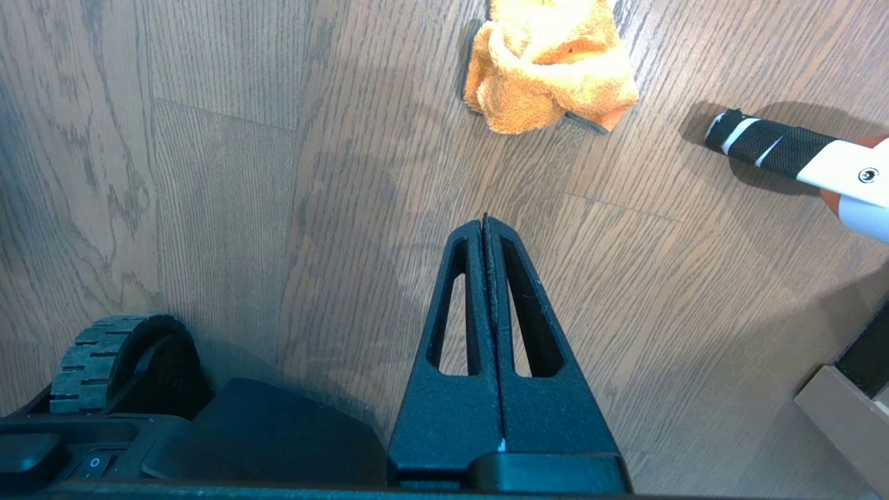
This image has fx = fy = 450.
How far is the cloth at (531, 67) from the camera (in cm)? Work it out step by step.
Actual span ≈ 12.7 cm
Edges: (468, 67), (633, 67)
Span in the image = 633 - 468 = 165 px
Distance = focal length · actual span / span in the image = 450 · 12.7 / 165 = 34.6 cm
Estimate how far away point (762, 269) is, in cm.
45.1
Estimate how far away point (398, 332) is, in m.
0.505
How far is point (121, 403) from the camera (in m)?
0.393
